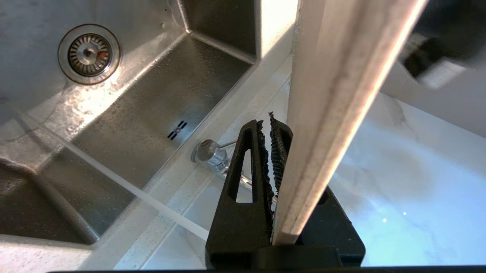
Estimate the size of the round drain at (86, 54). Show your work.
Physical span ≈ 11.2 cm
Opposite edges: (58, 54), (119, 54)
Span in the image = 119 - 58 = 61 px
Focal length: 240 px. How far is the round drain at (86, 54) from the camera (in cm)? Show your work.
Distance from the camera = focal length * physical span / span in the image = 240 * 11.2 / 61 = 44.1 cm
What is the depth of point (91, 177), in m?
0.474
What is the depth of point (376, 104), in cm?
64.3
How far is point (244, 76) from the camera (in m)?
0.577
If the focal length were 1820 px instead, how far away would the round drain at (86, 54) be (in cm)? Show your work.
Distance from the camera = focal length * physical span / span in the image = 1820 * 11.2 / 61 = 334.2 cm
